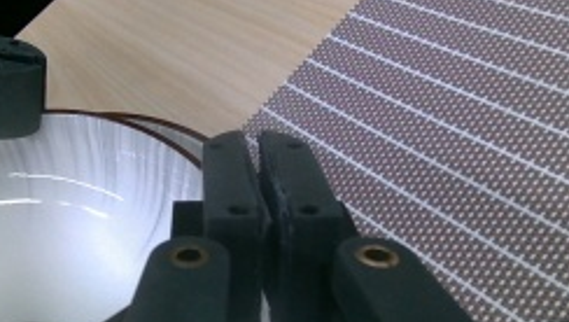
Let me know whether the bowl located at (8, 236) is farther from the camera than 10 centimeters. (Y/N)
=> Y.
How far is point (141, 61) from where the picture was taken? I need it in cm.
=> 22.3 centimeters.
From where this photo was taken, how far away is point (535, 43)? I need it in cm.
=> 17.0 centimeters.
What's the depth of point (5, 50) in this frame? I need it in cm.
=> 13.7 centimeters.
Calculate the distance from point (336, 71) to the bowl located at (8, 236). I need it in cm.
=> 13.2 centimeters.
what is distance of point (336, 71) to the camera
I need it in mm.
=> 187 millimeters.
